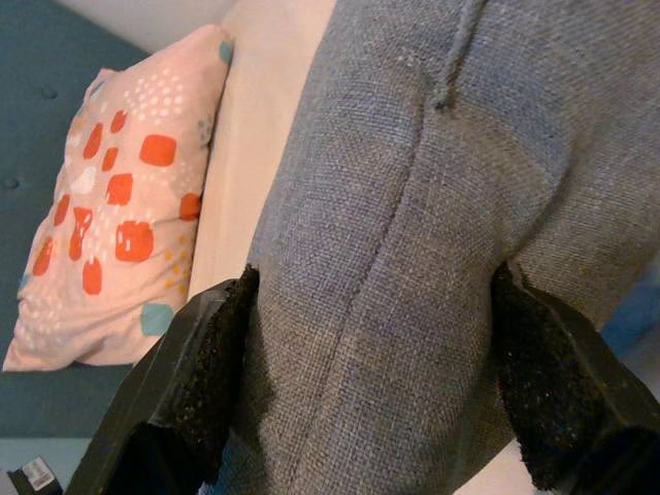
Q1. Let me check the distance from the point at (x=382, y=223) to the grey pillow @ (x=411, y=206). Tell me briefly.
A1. Measured in 3D, the distance from the point at (x=382, y=223) to the grey pillow @ (x=411, y=206) is 0.6 centimeters.

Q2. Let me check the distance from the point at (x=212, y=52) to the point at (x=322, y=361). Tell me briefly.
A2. Measured in 3D, the distance from the point at (x=212, y=52) to the point at (x=322, y=361) is 81.3 centimeters.

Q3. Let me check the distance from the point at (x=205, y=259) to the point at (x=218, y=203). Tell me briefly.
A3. Measured in 3D, the distance from the point at (x=205, y=259) to the point at (x=218, y=203) is 9.0 centimeters.

